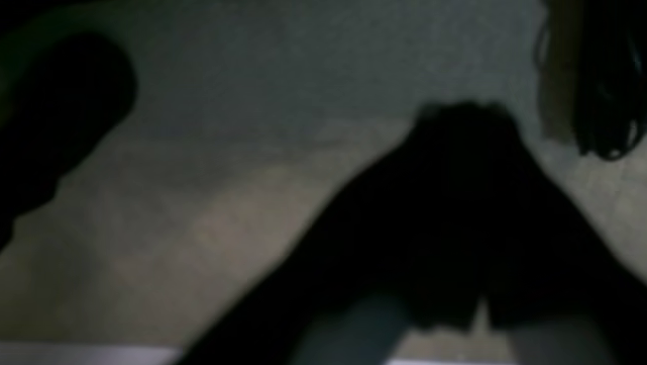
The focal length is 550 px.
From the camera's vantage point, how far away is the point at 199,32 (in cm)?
58.5

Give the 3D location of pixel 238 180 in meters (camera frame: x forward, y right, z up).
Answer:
(0.693, -0.095, 0.003)

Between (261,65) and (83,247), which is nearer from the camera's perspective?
(261,65)

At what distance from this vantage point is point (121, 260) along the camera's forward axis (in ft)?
2.75

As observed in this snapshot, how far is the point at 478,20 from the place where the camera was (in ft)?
1.62

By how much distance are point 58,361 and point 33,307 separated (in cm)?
9.2

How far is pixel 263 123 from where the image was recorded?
633mm

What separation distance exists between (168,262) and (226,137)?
0.25 m

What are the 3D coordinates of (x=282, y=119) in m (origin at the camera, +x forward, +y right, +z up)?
(0.623, -0.041, 0.069)

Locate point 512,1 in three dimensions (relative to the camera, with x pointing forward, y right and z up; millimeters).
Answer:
(473, 171, 166)

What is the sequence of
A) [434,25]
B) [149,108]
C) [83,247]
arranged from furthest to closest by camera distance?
1. [83,247]
2. [149,108]
3. [434,25]

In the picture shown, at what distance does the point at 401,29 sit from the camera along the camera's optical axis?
0.52m

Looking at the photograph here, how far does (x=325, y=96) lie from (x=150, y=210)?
0.30 m

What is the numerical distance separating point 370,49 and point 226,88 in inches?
6.54

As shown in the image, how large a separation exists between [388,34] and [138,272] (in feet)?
1.71

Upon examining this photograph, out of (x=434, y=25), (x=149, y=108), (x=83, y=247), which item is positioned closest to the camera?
(x=434, y=25)

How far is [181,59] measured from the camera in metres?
0.61

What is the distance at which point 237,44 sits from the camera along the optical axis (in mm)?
581

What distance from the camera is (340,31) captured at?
54.0 centimetres

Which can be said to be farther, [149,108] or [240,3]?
[149,108]

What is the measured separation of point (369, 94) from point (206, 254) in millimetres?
349

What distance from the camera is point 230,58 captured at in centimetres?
59.3

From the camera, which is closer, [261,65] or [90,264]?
[261,65]
